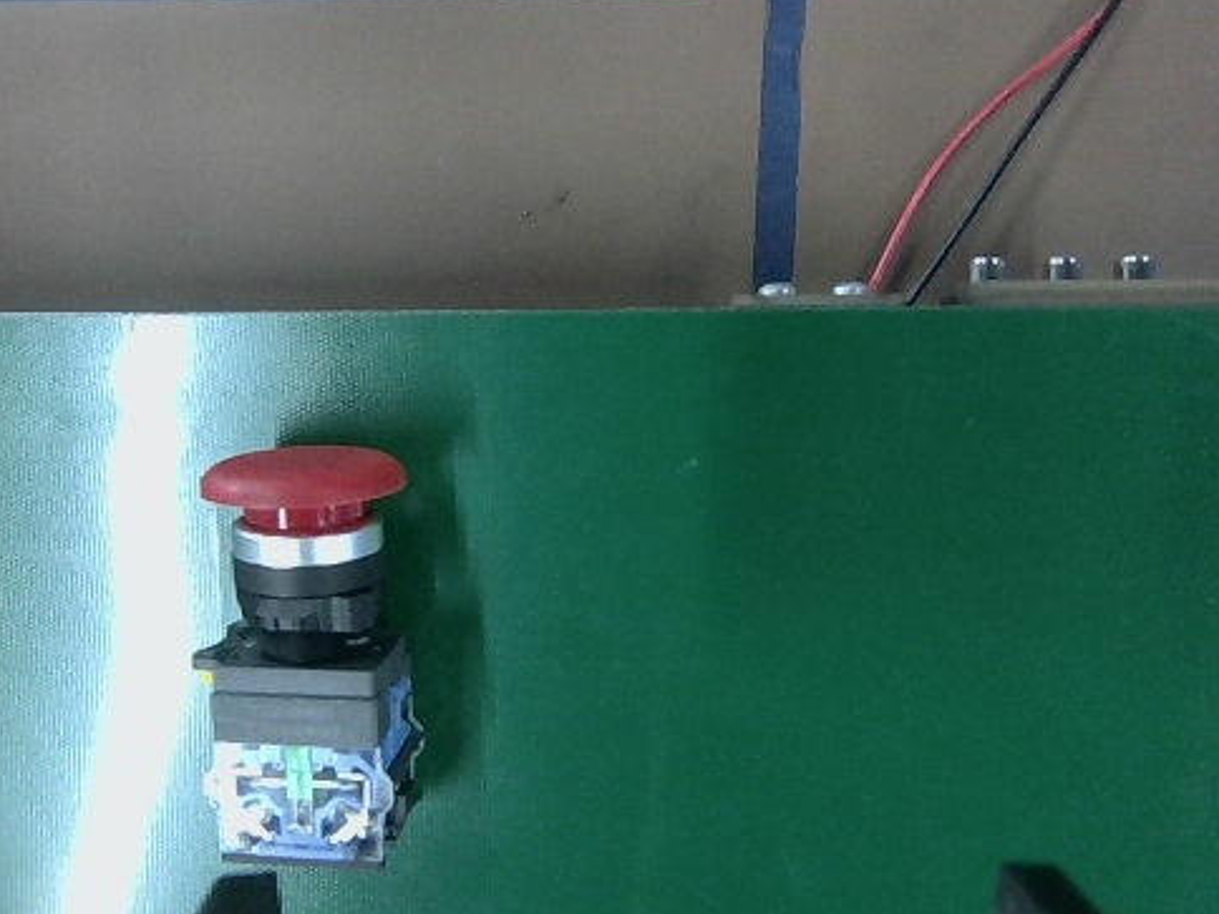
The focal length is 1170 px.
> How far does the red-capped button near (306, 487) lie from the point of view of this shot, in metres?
0.223
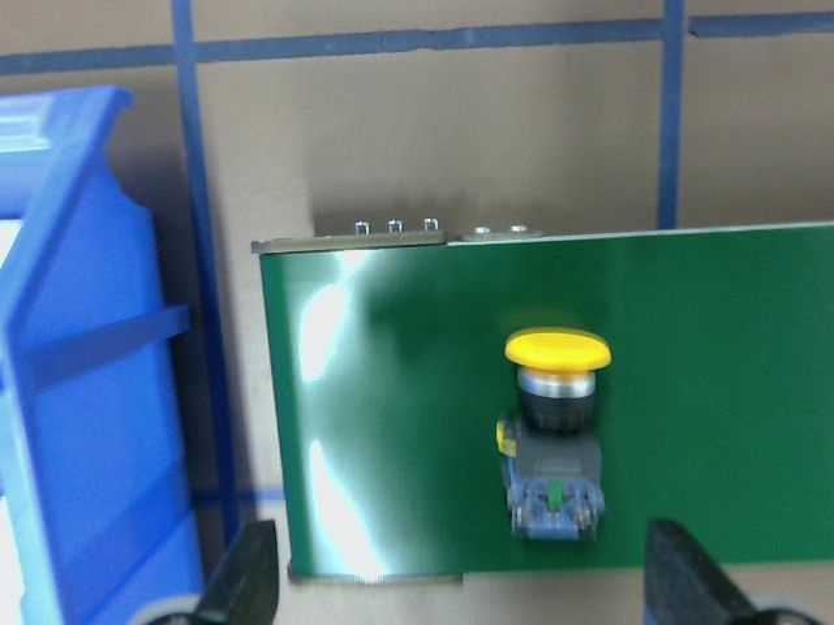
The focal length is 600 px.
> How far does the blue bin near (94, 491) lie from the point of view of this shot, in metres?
0.243
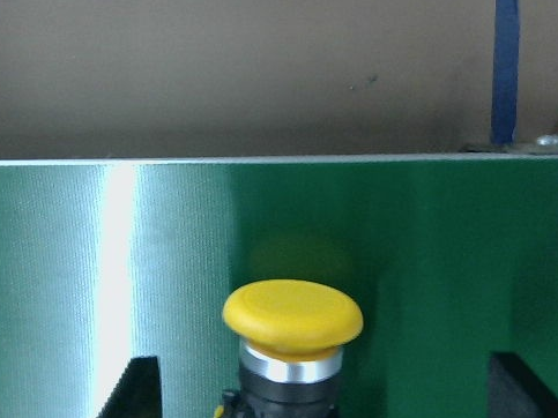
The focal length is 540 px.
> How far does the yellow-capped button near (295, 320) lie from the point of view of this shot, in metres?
0.151
